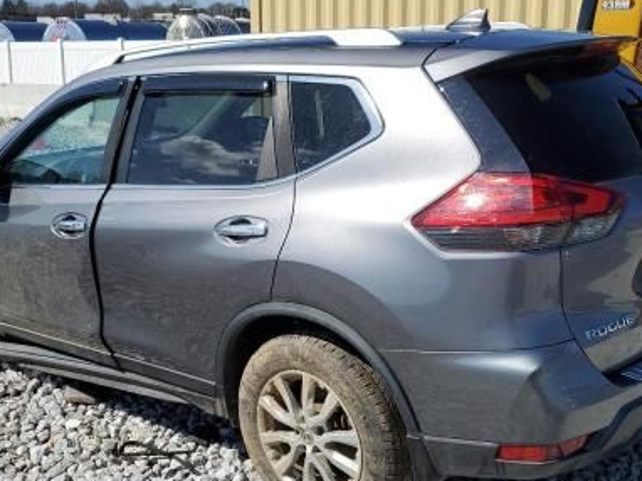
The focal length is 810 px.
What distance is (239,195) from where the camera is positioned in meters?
3.02

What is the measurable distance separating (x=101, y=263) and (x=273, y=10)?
1006 centimetres

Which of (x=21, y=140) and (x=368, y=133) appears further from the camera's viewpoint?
(x=21, y=140)

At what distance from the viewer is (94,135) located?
3.68 m

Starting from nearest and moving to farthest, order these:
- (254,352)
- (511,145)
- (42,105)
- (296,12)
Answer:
1. (511,145)
2. (254,352)
3. (42,105)
4. (296,12)

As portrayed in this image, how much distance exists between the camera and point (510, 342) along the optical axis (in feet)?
8.09

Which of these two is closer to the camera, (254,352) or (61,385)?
(254,352)

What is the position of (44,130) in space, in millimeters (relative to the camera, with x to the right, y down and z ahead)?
(-1341, -533, 3926)

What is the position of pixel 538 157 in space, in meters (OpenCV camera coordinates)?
(0.68, -0.26, 2.55)

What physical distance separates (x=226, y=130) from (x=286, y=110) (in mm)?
317

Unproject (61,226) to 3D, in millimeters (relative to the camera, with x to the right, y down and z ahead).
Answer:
(-1171, -64, 3632)

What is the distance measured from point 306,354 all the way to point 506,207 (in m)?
0.88

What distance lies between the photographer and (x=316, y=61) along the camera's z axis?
9.71ft

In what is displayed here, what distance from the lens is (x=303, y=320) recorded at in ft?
9.43

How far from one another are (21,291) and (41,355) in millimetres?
333

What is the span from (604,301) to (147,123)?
1.99m

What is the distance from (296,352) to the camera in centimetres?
288

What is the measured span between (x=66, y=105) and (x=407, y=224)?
6.62ft

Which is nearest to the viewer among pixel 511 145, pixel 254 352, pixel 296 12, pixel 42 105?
pixel 511 145

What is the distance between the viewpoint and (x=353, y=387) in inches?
109

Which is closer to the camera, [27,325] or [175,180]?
[175,180]

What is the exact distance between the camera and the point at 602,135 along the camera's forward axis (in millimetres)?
2772

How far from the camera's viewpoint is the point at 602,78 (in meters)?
3.04
